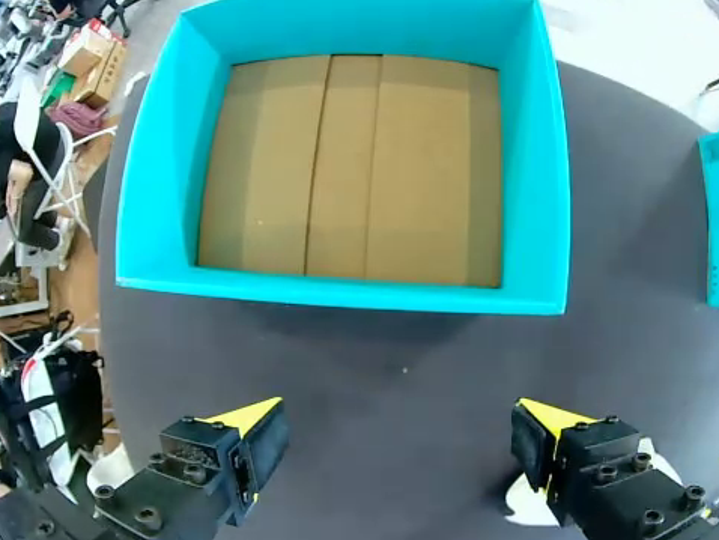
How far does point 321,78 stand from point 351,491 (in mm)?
529

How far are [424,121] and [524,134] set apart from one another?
117 mm

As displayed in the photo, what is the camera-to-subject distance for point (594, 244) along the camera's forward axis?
312 millimetres

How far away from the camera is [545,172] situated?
214 mm

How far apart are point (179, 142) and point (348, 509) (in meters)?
0.510

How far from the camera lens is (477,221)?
0.325 metres

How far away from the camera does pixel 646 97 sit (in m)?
0.292

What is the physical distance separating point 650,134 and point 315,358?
0.576 m

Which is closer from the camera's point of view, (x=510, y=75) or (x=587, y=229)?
(x=510, y=75)

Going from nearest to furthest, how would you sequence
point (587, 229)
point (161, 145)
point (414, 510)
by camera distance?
point (161, 145), point (587, 229), point (414, 510)

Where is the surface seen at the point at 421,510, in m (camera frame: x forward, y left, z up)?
(0.341, -0.075, -0.331)

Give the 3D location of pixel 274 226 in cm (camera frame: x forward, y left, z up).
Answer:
(35.0, 9.7, 4.9)

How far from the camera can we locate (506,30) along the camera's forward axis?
24.2 centimetres

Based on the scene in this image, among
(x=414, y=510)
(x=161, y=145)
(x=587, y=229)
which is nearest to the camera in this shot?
(x=161, y=145)

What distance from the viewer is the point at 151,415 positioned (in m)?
0.386

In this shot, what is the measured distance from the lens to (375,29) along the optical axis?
0.933ft

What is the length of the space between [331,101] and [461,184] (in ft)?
0.595

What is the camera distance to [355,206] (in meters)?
0.339

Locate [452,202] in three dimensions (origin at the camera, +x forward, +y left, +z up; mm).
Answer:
(328, -98, 74)

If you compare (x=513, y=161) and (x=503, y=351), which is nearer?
(x=513, y=161)

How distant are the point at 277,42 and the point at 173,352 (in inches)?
16.56

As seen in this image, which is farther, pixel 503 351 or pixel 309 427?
pixel 309 427

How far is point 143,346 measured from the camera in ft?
1.254
